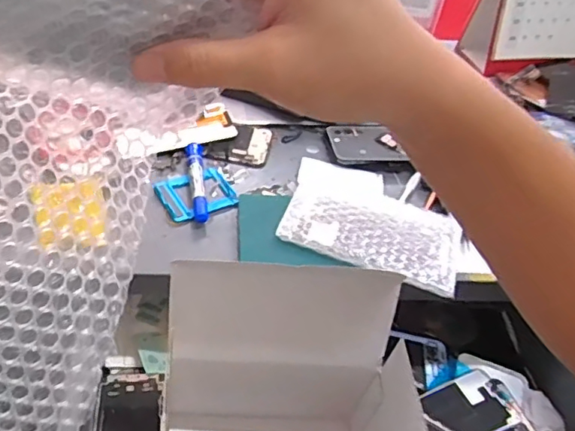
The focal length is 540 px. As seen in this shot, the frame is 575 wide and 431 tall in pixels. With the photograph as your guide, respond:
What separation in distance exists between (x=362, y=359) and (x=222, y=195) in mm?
236

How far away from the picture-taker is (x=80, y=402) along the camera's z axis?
0.952 feet

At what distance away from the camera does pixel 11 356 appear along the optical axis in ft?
0.858

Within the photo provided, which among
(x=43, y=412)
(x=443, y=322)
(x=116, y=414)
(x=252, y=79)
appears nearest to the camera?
(x=252, y=79)

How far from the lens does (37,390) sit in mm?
274

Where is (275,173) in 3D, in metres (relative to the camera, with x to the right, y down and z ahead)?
(-0.018, -0.053, 0.681)

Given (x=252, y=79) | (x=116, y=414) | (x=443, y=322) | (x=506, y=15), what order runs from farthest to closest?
(x=506, y=15) → (x=443, y=322) → (x=116, y=414) → (x=252, y=79)

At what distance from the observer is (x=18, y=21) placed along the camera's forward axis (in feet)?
0.659

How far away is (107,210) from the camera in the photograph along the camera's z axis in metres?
0.288

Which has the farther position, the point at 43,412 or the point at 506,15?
the point at 506,15

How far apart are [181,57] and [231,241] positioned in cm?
35.6

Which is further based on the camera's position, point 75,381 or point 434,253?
point 434,253

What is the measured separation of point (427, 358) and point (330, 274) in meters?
0.285

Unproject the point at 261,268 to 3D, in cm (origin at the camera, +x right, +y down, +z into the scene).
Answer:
(-2.4, 4.5, 46.8)

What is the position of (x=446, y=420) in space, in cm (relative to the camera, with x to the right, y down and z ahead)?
(16.3, 21.7, 63.5)

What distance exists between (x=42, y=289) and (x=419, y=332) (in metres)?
0.549

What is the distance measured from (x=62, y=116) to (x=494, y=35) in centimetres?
80.6

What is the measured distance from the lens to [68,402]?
0.939 ft

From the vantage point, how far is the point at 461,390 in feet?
2.177

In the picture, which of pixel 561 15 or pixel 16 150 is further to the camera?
pixel 561 15

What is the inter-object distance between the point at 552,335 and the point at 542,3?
2.299 ft

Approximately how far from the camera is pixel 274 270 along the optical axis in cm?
46.9

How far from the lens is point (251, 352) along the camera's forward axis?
50.6 centimetres
